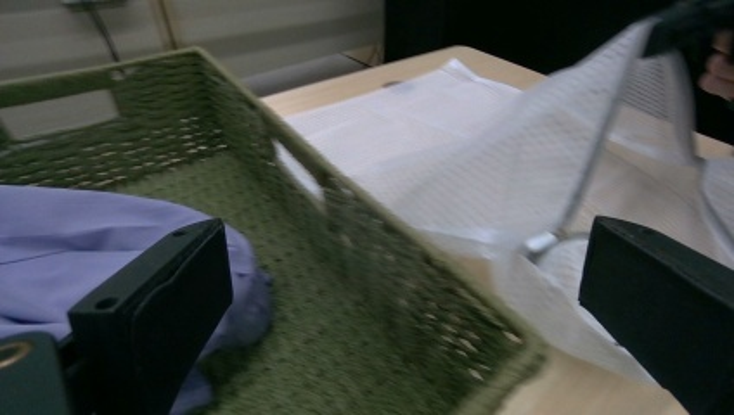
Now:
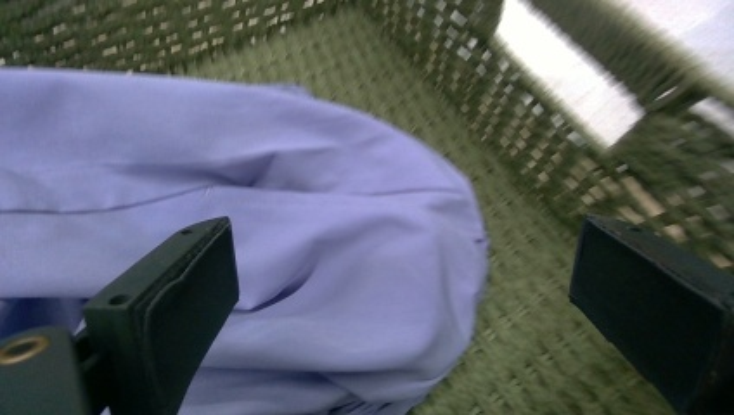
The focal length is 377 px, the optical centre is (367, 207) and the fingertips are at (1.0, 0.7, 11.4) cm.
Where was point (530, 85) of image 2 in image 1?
[294, 186]
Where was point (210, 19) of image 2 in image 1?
[113, 163]
